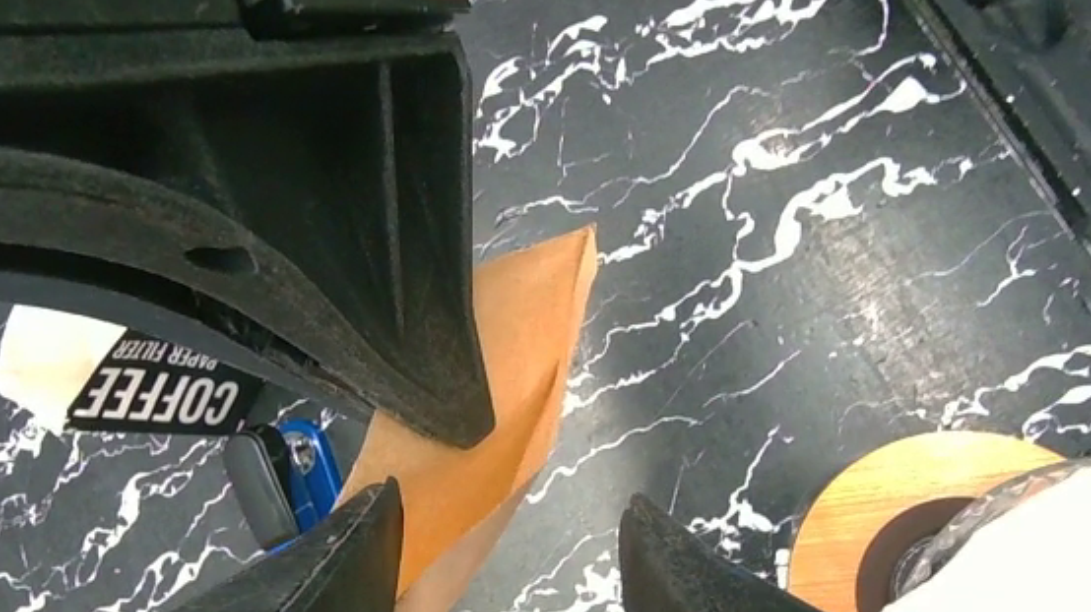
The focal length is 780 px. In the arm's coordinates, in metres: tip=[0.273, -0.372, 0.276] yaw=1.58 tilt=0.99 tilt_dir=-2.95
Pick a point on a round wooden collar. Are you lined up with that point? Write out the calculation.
Round wooden collar: pixel (897, 496)
Where the gripper would land if it went straight down: (650, 499)
Error right in the image ≈ 0.090 m
Error up in the image ≈ 0.003 m
Image right, in the arm's axes = (cos(yaw), sin(yaw)) = (cos(1.58), sin(1.58)) = (-0.009, 1.000)
Image up, in the arm's axes = (-sin(yaw), cos(yaw)) = (-1.000, -0.009)
Move = error right · image right + error up · image up = 0.090 · (-0.009, 1.000) + 0.003 · (-1.000, -0.009) = (-0.004, 0.090) m
Target = tip + move = (0.273, -0.372) + (-0.004, 0.090) = (0.269, -0.282) m
Length of the move = √((-0.004)² + 0.090²) = 0.090 m
Lined up (within 0.02 m)? 0.090 ≥ 0.02, so no
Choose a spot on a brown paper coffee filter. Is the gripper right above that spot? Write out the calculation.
Brown paper coffee filter: pixel (534, 290)
Where the gripper would land if it went straight down: (650, 499)
Error right in the image ≈ -0.002 m
Error up in the image ≈ 0.051 m
Image right, in the arm's axes = (cos(yaw), sin(yaw)) = (cos(1.58), sin(1.58)) = (-0.009, 1.000)
Image up, in the arm's axes = (-sin(yaw), cos(yaw)) = (-1.000, -0.009)
Move = error right · image right + error up · image up = -0.002 · (-0.009, 1.000) + 0.051 · (-1.000, -0.009) = (-0.051, -0.002) m
Target = tip + move = (0.273, -0.372) + (-0.051, -0.002) = (0.222, -0.374) m
Length of the move = √((-0.051)² + (-0.002)²) = 0.051 m
Lined up (within 0.02 m)? 0.051 ≥ 0.02, so no
